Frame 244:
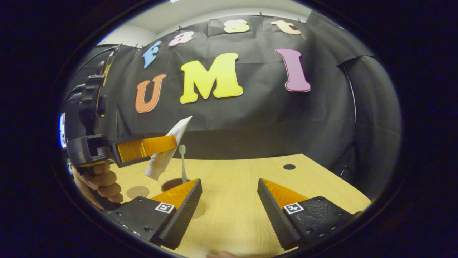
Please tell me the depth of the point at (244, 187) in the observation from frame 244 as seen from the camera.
31.2 cm
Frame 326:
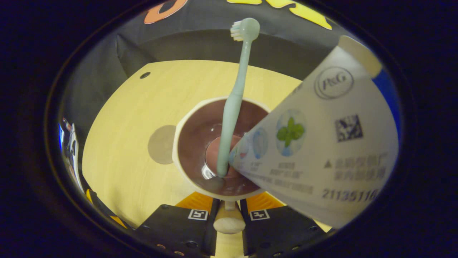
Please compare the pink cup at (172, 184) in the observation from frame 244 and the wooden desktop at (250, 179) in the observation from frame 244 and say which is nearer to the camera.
The pink cup
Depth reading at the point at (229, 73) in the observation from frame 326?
31.4 cm
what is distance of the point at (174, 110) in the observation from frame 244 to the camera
58.7 cm
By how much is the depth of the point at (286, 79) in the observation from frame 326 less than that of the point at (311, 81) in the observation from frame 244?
9.0 cm
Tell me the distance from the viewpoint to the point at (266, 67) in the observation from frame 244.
47.0 cm
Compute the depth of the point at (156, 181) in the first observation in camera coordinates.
34.2 cm
